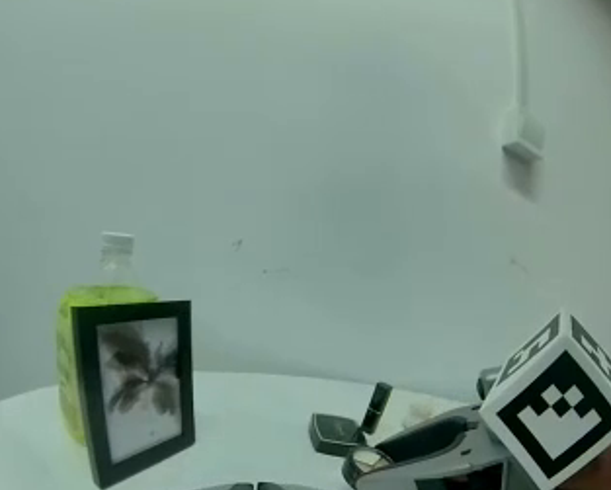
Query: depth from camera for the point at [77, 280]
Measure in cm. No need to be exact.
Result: Maybe 47 centimetres.
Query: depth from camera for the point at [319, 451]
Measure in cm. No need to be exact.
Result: Maybe 29 centimetres.
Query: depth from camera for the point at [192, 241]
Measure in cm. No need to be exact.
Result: Maybe 51 centimetres.
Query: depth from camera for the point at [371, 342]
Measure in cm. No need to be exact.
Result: Maybe 56 centimetres.
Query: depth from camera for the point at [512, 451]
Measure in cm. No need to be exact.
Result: Maybe 13 centimetres.
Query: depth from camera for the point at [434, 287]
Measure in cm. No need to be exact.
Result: Maybe 59 centimetres.
